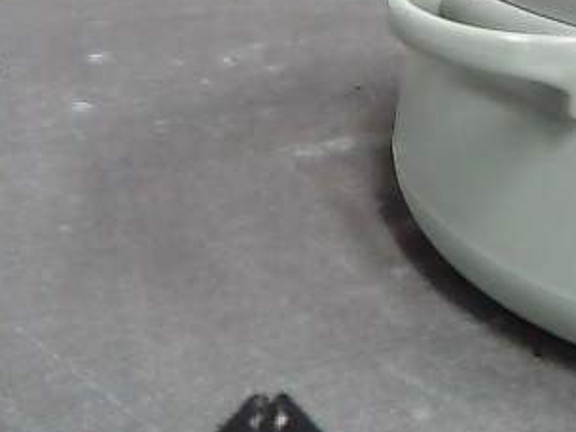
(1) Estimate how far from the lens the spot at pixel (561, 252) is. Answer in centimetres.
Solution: 27.5 cm
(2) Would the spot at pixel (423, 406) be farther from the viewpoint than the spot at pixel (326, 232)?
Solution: no
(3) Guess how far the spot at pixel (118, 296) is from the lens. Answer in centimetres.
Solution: 33.9 cm
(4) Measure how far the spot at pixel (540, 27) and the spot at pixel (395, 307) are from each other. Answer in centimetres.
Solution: 12.7 cm
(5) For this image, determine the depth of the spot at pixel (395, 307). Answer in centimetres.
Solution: 33.5 cm
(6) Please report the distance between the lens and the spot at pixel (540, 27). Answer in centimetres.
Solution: 25.1 cm
